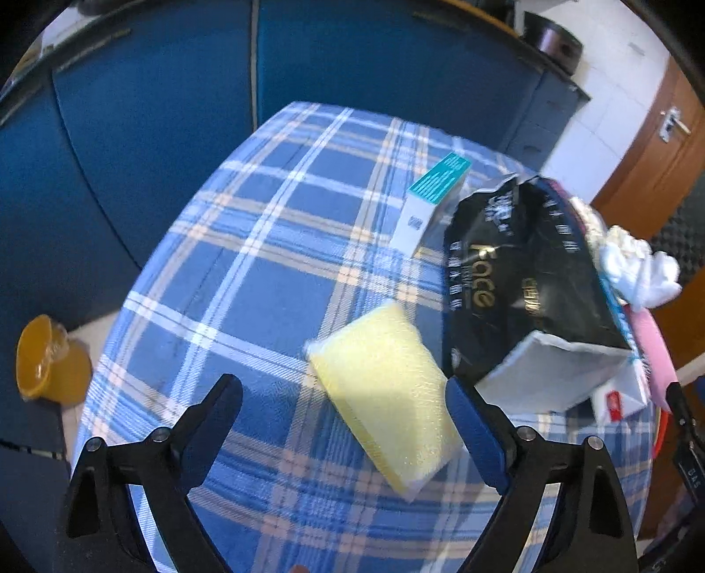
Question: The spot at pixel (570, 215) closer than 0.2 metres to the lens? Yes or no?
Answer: yes

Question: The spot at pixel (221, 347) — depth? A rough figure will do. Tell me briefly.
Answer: It's roughly 0.14 metres from the lens.

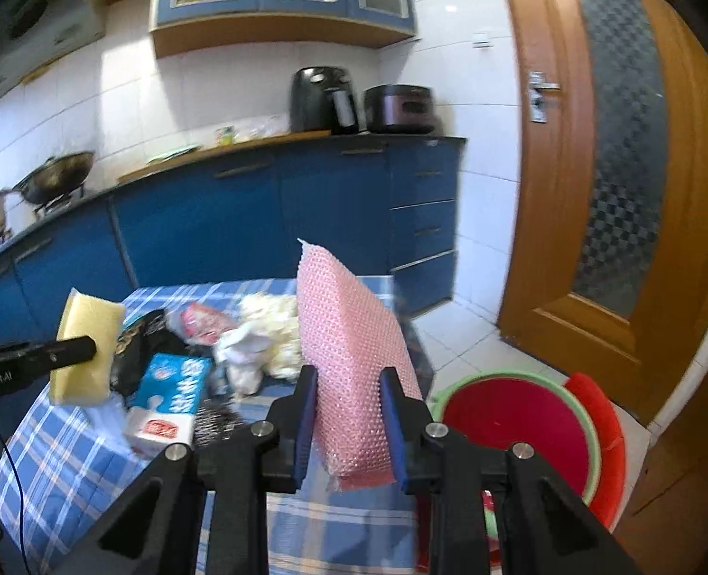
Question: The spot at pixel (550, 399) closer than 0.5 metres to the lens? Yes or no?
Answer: yes

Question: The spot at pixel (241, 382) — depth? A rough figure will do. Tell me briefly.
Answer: It's roughly 0.27 metres from the lens.

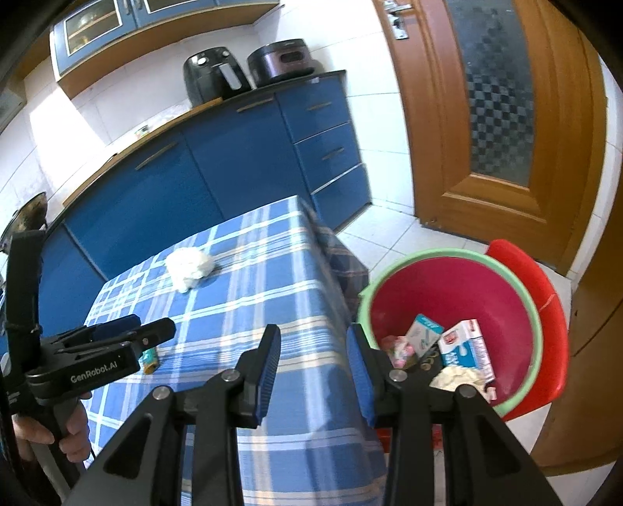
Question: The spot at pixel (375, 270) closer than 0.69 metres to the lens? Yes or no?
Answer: no

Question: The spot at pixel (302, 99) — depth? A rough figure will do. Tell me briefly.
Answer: It's roughly 0.79 metres from the lens.

